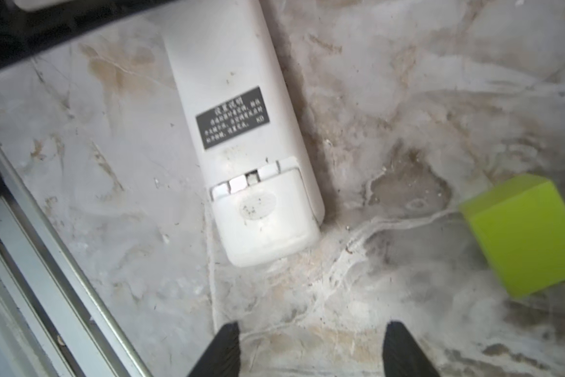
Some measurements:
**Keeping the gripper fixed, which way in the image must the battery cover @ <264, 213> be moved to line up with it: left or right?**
right

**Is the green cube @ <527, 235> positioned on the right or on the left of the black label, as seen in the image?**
right

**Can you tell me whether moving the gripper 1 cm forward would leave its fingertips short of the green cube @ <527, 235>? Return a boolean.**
true

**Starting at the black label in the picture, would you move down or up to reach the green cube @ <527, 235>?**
down

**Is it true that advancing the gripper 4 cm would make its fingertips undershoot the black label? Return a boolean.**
true

